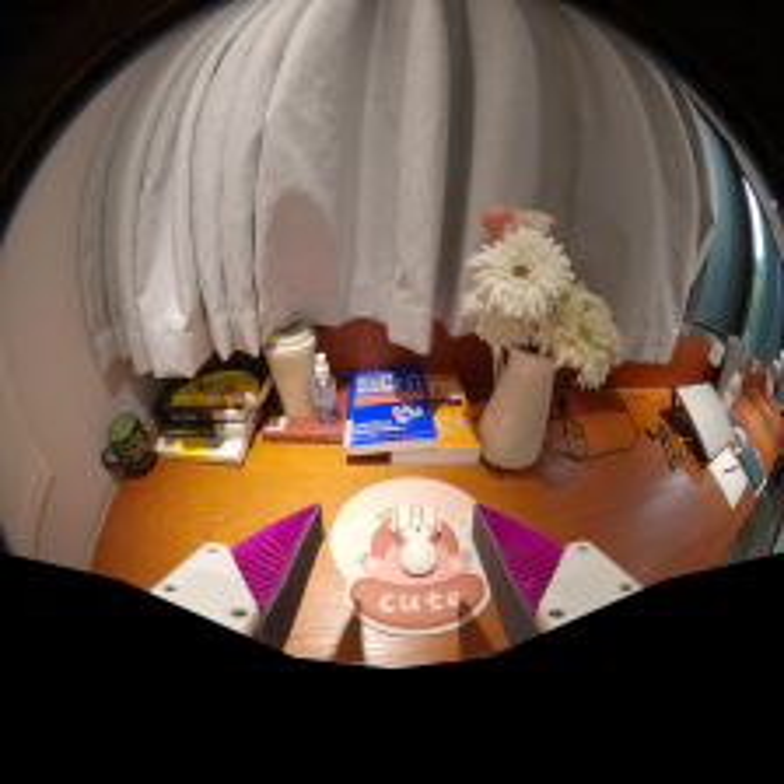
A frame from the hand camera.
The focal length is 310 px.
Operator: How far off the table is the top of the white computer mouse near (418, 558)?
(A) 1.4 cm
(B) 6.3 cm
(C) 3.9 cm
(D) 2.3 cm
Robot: C
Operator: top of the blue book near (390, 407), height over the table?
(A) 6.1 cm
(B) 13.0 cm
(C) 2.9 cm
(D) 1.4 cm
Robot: A
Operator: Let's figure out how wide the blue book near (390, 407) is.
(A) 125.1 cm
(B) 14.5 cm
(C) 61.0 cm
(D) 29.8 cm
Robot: B
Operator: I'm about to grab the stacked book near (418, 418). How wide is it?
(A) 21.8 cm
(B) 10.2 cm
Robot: A
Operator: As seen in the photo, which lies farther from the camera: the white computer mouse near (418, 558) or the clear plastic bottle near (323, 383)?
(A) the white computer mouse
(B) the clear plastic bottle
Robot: B
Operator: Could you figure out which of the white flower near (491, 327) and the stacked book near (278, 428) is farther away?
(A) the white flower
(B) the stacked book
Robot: B
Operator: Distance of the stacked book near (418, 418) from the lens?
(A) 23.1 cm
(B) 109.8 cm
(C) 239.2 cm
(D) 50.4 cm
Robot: D
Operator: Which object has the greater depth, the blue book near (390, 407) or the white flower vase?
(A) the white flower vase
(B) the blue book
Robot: B
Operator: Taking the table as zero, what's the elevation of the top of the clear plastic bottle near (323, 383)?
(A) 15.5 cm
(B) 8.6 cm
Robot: A
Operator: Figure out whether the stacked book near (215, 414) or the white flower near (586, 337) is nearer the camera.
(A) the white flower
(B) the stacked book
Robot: A
